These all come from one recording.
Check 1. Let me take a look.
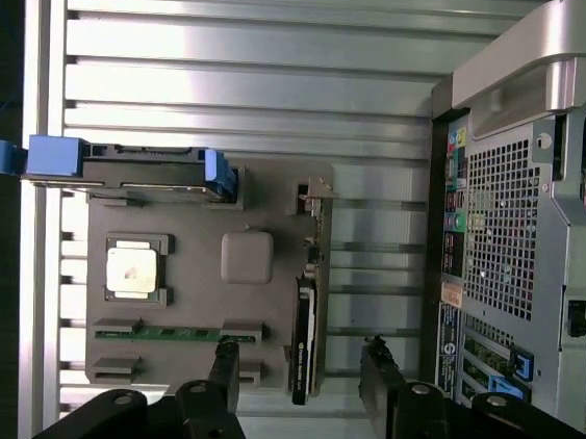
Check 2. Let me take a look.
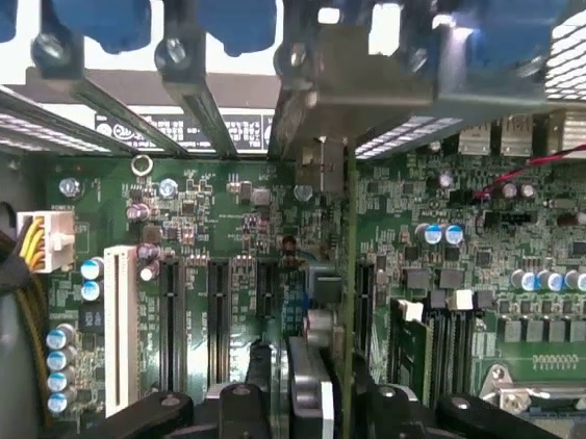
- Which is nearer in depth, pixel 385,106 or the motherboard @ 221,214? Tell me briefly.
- The closer one is pixel 385,106.
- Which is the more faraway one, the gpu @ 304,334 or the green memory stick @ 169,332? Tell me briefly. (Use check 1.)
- The green memory stick is farther.
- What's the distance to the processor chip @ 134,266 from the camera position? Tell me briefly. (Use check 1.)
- Somewhere near 349 millimetres.
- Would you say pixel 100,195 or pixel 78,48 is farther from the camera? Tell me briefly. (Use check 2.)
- I think pixel 100,195.
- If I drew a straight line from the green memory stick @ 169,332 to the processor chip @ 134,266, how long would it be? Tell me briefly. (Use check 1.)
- Around 65 millimetres, point to point.
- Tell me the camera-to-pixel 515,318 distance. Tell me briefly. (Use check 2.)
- 189 millimetres from the camera.
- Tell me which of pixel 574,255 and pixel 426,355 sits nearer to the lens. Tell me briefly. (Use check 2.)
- That would be pixel 426,355.
